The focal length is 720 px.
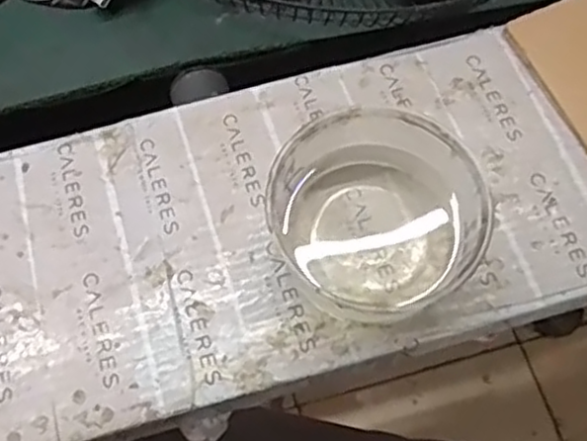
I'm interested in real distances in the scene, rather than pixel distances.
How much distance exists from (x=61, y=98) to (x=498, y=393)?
950mm

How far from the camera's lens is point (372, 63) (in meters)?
0.49

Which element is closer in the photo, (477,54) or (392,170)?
(392,170)

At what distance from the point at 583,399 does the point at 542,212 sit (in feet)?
2.98

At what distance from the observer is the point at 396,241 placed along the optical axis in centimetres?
43.0

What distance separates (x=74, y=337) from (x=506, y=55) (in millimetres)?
337

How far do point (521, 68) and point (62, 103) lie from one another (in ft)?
1.04

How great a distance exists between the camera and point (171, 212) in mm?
449

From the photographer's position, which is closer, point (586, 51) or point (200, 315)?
point (200, 315)

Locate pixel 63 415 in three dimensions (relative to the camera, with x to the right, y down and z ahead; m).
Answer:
(-0.128, 0.109, 0.398)

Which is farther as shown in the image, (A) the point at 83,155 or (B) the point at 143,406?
(A) the point at 83,155

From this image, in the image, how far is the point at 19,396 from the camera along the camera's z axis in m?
0.40

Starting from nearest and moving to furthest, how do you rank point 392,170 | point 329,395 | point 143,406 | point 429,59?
1. point 143,406
2. point 392,170
3. point 429,59
4. point 329,395

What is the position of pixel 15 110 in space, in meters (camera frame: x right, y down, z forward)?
(-0.198, -0.078, 0.498)

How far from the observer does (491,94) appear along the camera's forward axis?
48.2 cm

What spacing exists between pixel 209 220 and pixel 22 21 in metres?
0.23

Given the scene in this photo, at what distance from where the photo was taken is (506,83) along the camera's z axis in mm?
485

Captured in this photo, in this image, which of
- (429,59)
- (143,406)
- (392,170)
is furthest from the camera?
(429,59)

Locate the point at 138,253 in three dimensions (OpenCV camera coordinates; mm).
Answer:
(-95, 20, 435)

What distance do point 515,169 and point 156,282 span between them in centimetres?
23.5

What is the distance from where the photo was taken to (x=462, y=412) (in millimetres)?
1215

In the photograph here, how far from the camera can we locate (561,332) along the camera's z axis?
1257 millimetres

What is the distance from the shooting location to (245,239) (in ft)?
1.44
